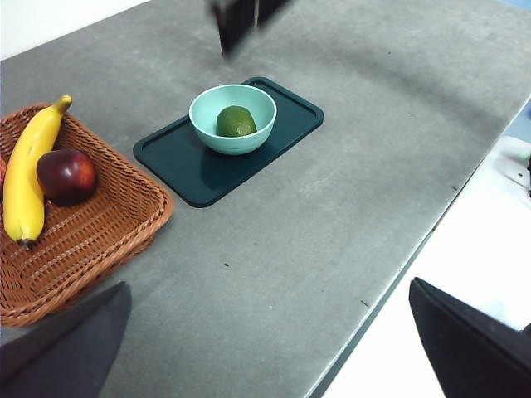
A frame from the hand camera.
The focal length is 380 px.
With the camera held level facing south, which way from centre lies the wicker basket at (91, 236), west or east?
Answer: East.
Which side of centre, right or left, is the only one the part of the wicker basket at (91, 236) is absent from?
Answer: Right.
